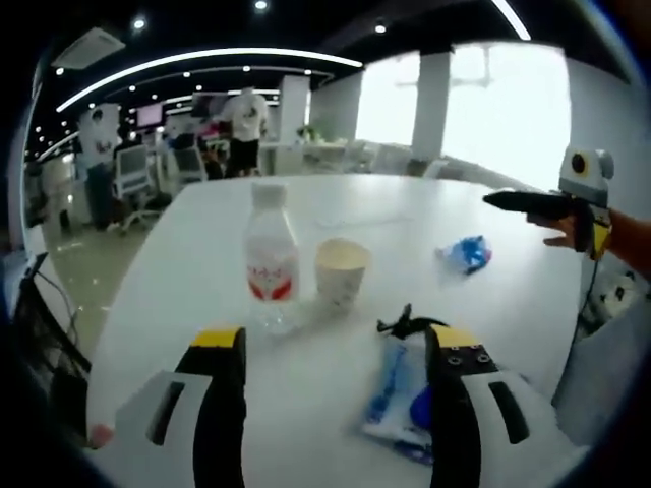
Operator: Is the surface at (299, 315) less than 200mm away from where the picture was taken?
Robot: no
Operator: What's the as-the-crow-flies distance from the surface at (366, 373) to the surface at (299, 315)?
Robot: Roughly 116mm in a straight line.
Operator: What's the spatial distance between the surface at (337, 299) and the surface at (483, 311)?
Robot: Looks like 253mm.
Operator: From where this photo was taken, how far away is the surface at (337, 299)?
Robot: Roughly 269mm from the viewpoint.
